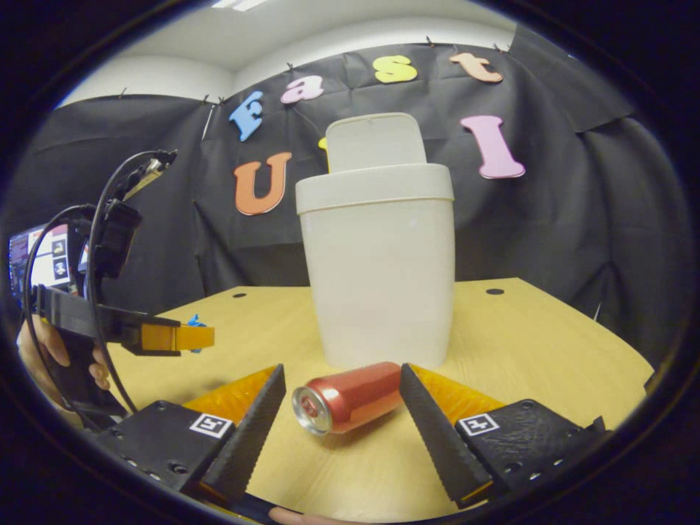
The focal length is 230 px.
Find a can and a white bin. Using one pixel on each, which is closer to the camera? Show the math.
Can: pixel (343, 399), depth: about 14.9 cm
White bin: pixel (375, 210), depth: about 24.8 cm
Depths: 14.9 < 24.8
Answer: can
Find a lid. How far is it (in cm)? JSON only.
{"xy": [310, 409], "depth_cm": 16.1}
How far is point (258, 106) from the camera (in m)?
0.868
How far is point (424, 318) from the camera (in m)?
0.269
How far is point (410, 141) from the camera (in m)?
0.379
